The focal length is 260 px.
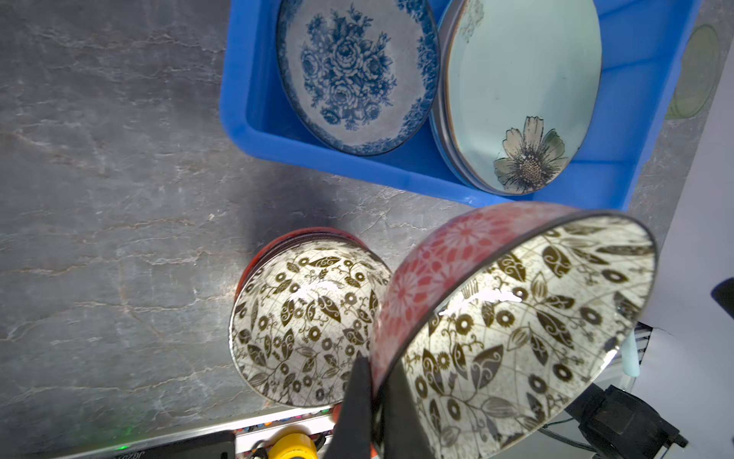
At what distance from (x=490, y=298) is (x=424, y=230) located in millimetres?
160

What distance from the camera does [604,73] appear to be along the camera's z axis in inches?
11.21

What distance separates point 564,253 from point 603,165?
9.28 inches

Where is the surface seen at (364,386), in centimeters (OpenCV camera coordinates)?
(-0.2, 4.4, 7.6)

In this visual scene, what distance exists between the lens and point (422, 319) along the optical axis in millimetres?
66

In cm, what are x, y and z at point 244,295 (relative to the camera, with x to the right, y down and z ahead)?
(-8.0, 4.1, 16.3)

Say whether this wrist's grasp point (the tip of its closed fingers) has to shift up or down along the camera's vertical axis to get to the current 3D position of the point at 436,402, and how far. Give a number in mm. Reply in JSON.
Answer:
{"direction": "down", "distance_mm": 31}

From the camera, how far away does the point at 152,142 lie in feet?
0.64

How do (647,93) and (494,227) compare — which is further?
(647,93)

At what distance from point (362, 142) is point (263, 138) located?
0.292 ft

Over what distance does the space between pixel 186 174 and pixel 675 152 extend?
2.412 ft

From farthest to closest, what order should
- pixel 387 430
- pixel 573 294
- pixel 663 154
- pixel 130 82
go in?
1. pixel 663 154
2. pixel 130 82
3. pixel 573 294
4. pixel 387 430

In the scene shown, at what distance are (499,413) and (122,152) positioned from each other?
0.29 metres

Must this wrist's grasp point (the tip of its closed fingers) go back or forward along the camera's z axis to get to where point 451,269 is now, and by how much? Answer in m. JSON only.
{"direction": "back", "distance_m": 0.025}

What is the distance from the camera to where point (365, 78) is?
8.66 inches

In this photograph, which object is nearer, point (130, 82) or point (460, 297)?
point (460, 297)

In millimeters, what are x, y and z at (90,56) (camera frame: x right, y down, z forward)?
(-190, -106, 174)

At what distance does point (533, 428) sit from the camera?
12.4 cm

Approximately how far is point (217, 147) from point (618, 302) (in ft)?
0.88

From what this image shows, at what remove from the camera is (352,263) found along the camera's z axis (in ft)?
0.71

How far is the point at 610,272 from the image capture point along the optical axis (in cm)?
10.8

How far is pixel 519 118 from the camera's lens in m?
0.27

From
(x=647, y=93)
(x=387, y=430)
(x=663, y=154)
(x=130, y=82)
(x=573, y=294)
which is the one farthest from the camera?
(x=663, y=154)

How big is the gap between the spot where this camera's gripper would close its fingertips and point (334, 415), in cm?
26.0

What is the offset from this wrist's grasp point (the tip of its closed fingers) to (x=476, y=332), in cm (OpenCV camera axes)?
(6.0, 0.5, 5.0)

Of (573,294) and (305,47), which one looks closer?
(573,294)

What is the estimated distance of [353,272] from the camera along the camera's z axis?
0.725 ft
